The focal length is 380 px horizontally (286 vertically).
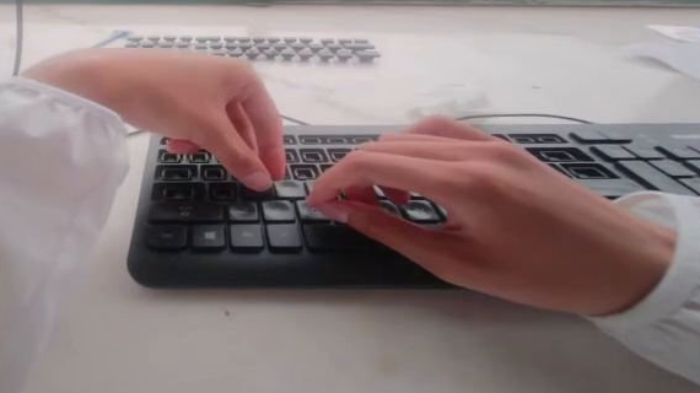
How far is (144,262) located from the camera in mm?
180

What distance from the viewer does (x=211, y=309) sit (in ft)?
0.602

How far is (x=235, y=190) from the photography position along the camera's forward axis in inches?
8.88

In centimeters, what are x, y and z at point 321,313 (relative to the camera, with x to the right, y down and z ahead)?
(-1.6, 6.7, 20.1)

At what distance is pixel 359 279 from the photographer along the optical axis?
21.5 cm

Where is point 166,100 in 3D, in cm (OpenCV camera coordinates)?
(-7.9, -5.3, 15.3)

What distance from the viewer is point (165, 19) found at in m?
0.518

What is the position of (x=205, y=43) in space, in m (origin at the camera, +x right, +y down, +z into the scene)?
(-0.168, -0.249, 0.424)

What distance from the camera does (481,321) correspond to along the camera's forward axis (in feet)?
0.731

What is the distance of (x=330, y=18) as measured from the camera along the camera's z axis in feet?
1.990

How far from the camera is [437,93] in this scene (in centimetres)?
37.0

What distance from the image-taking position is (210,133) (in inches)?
7.07
